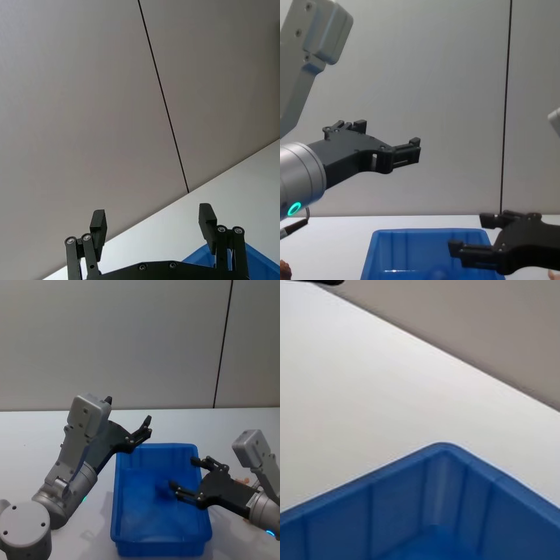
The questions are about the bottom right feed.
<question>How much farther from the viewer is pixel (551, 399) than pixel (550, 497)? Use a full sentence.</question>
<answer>The extra depth of pixel (551, 399) over pixel (550, 497) is 5.3 inches.</answer>
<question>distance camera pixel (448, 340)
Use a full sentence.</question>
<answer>Looking through the camera, pixel (448, 340) is about 25.7 inches away.</answer>
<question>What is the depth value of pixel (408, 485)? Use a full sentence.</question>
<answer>The depth of pixel (408, 485) is 13.2 inches.</answer>
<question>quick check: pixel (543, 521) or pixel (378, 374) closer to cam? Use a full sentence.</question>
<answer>Of pixel (543, 521) and pixel (378, 374), the lower depth value goes to pixel (543, 521).</answer>
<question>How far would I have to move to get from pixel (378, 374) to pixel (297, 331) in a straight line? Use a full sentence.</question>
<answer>The direct distance between pixel (378, 374) and pixel (297, 331) works out to 5.7 inches.</answer>
